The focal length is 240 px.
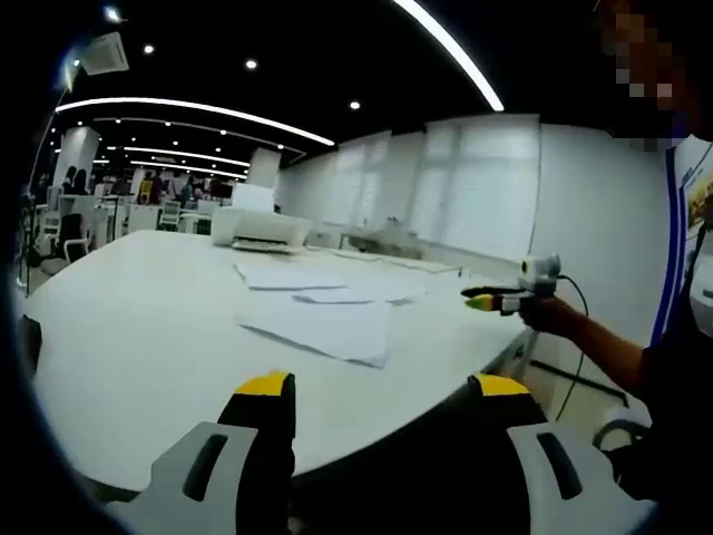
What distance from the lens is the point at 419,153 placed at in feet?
10.091

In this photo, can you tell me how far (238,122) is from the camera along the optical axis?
148.41 inches

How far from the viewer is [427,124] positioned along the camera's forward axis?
2990 mm

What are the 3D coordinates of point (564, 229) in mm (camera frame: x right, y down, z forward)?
(1827, -384, 1719)

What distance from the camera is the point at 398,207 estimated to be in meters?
3.285

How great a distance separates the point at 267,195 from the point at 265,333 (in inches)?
41.32

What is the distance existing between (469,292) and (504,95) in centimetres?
302.3

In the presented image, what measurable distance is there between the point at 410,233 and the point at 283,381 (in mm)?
2671

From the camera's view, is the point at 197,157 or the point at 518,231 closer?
the point at 518,231

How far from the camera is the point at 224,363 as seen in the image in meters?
0.175

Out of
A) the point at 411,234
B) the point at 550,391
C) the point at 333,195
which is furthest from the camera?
the point at 333,195

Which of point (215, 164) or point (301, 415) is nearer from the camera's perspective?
point (301, 415)

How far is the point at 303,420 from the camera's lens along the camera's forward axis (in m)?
0.143

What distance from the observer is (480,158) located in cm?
239.3

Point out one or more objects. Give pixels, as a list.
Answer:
- white table (135, 336)

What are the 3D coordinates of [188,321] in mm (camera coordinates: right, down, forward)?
(-231, 65, 215)

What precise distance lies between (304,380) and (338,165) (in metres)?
4.995

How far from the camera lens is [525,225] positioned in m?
2.021
